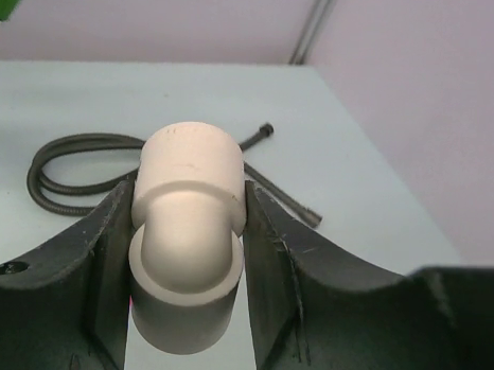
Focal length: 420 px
How wide is the white elbow fitting, so I know how far to open the claw?
About 31 mm.
I'd like the distance from the camera to the white elbow fitting.
About 125 mm.
wondering how long the white elbow fitting is
About 74 mm.
